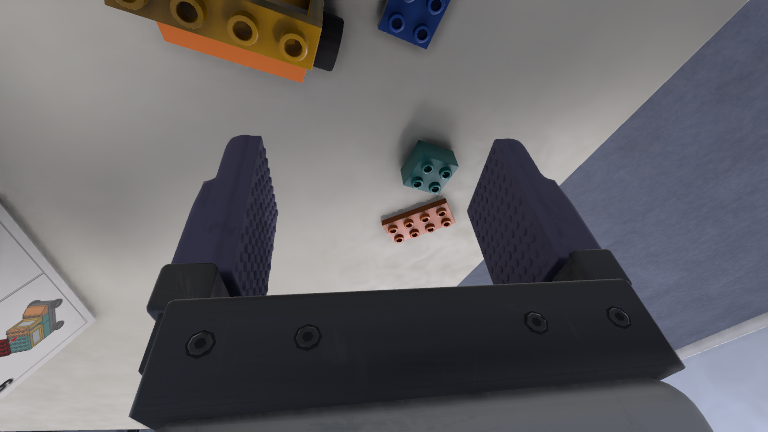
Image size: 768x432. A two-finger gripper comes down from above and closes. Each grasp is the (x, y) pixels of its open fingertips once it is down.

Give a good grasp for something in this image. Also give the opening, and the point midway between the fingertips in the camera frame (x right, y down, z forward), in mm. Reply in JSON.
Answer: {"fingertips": [[408, 203], [426, 236]], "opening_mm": 54, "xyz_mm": [33, 5, 329]}

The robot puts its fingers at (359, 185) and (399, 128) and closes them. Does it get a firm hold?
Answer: No

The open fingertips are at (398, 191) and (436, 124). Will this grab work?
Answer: Yes

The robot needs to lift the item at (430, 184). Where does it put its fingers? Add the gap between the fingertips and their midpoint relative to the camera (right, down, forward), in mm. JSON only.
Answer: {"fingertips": [[396, 154], [456, 173]], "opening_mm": 55, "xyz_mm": [34, -41, 274]}

